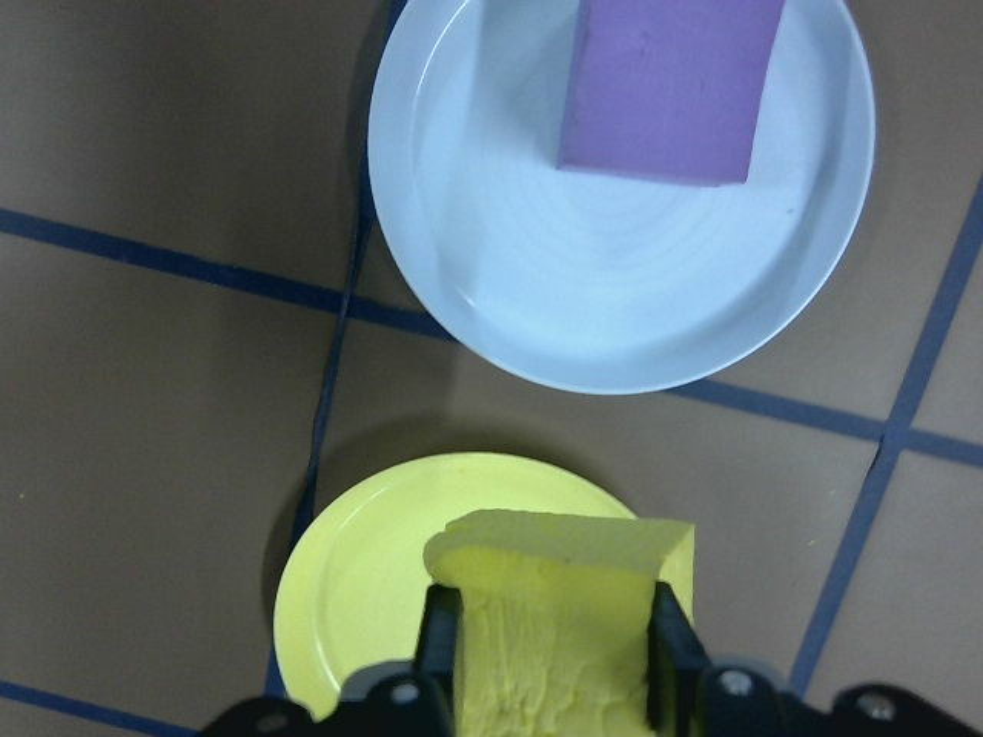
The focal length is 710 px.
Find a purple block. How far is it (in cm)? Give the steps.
Pixel: (667, 76)
Endpoints: (572, 70), (761, 96)
Size in the image = √((761 − 572)² + (96 − 70)²) = 191 px
Actual size ≈ 5.9 cm
Distance from the camera = focal length × actual size / size in the image = 710 × 5.9 / 191 = 21.9 cm
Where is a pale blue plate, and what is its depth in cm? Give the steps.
Pixel: (615, 292)
Endpoints: (375, 197), (863, 197)
Size in the image = 863 − 375 = 488 px
Actual size ≈ 18.9 cm
Distance from the camera = focal length × actual size / size in the image = 710 × 18.9 / 488 = 27.5 cm
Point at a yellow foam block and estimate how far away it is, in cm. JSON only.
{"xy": [559, 591], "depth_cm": 14.6}
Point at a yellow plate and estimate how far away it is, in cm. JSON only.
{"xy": [347, 591], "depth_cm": 33.2}
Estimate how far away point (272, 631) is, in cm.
34.6
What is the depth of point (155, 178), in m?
0.30
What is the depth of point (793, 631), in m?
0.33
